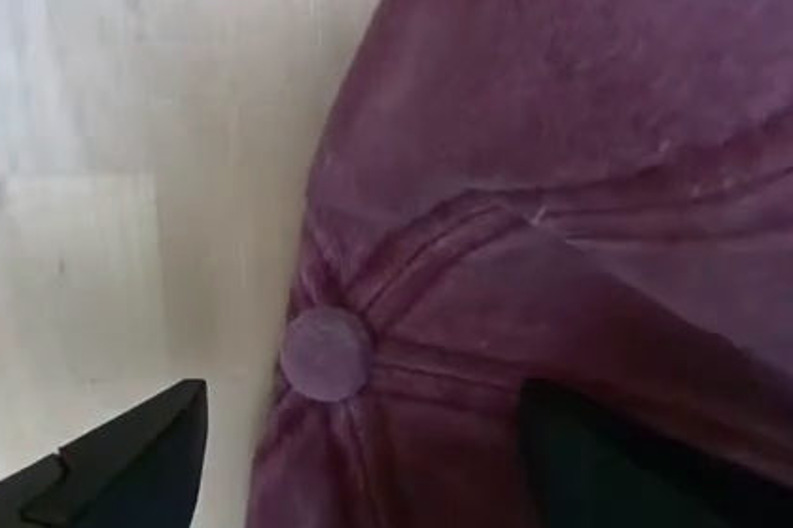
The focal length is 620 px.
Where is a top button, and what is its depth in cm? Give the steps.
Pixel: (328, 343)
Endpoints: (325, 309), (325, 400)
Span in the image = 400 − 309 = 91 px
True span ≈ 1.7 cm
Distance = focal length × true span ÷ span in the image = 620 × 1.7 ÷ 91 = 11.6 cm
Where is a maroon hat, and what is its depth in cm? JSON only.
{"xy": [608, 216], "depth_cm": 9.7}
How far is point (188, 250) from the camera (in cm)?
11.0
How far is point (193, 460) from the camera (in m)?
0.095
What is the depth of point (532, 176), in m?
0.098
